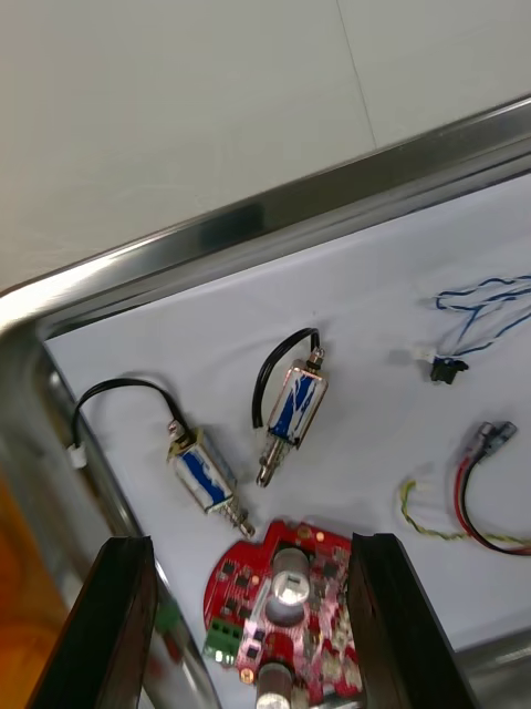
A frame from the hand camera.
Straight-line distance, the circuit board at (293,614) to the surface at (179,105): 21.8 centimeters.
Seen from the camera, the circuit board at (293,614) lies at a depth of 19.8 centimeters.
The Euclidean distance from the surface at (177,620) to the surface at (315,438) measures 10.9 centimeters.
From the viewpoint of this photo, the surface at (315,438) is 18.3 centimeters away.
